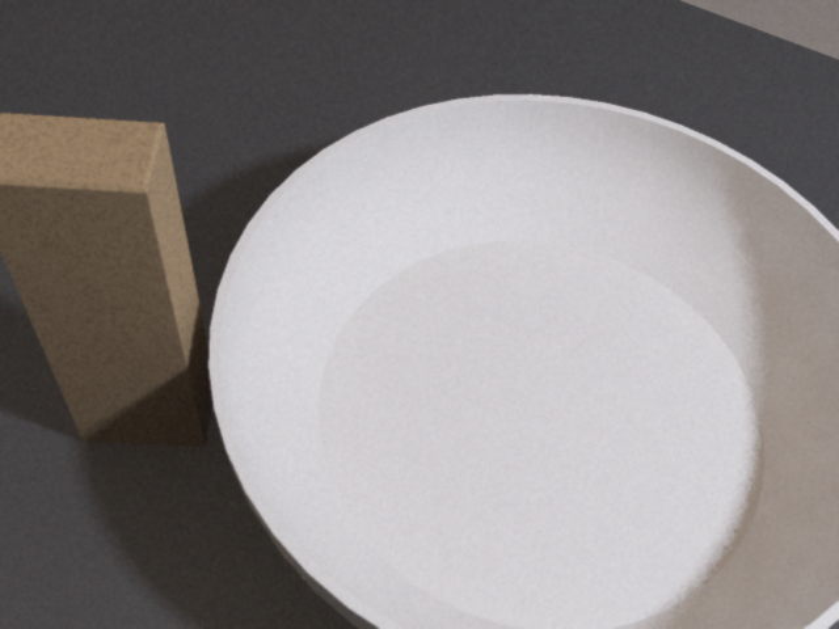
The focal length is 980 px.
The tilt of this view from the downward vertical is 37°.
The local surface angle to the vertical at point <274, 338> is 40°.
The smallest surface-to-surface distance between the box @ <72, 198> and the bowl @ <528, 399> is 0.5 centimetres.
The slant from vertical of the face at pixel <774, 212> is 8°.
